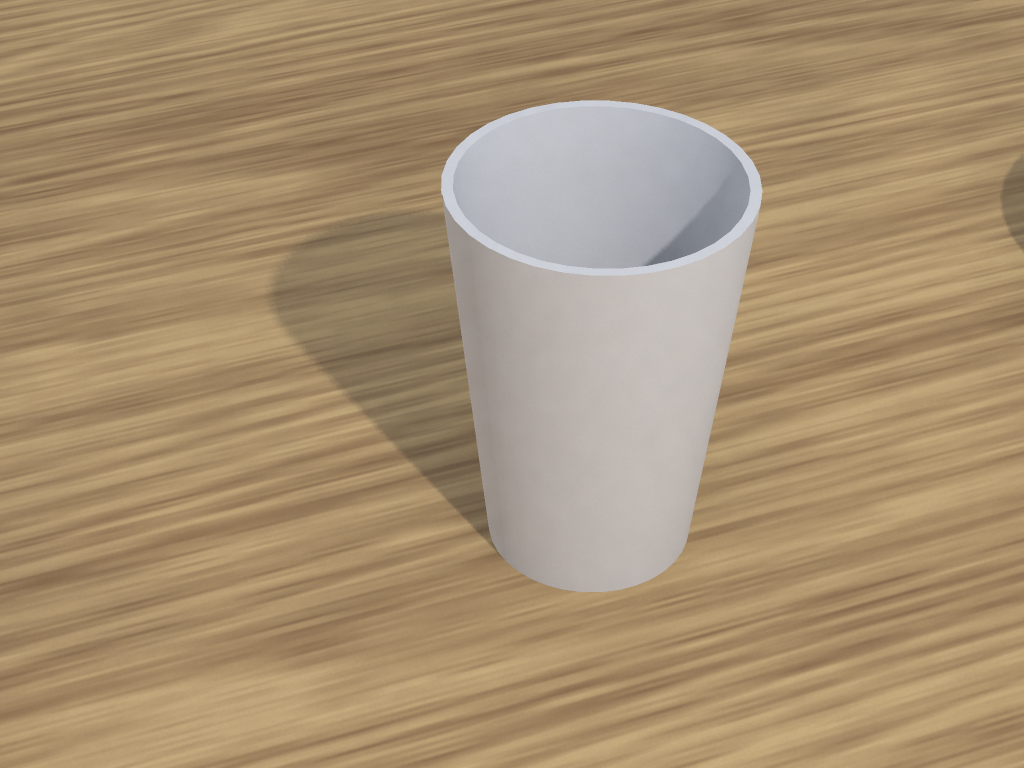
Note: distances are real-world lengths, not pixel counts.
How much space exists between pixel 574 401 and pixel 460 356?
13.8cm

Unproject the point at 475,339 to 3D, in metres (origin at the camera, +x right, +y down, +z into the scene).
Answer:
(-0.009, -0.011, 0.575)

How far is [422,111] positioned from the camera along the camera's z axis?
0.816m

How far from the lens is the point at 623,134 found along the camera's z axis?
0.601 metres

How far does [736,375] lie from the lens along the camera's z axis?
2.276ft

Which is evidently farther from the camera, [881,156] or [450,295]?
[881,156]

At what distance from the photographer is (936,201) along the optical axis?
0.771 m

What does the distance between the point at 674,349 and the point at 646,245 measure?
0.210 ft

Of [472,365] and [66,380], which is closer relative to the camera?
[472,365]

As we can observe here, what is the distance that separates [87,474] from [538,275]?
18.1 centimetres

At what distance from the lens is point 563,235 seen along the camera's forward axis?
617 millimetres

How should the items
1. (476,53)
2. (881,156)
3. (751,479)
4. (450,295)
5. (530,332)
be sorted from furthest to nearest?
(476,53) → (881,156) → (450,295) → (751,479) → (530,332)

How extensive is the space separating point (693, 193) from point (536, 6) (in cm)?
29.8

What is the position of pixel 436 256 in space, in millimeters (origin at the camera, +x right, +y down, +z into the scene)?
(-25, -42, 743)

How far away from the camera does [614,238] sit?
61.8cm

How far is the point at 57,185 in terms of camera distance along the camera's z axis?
775mm

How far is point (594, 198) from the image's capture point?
61.2 cm
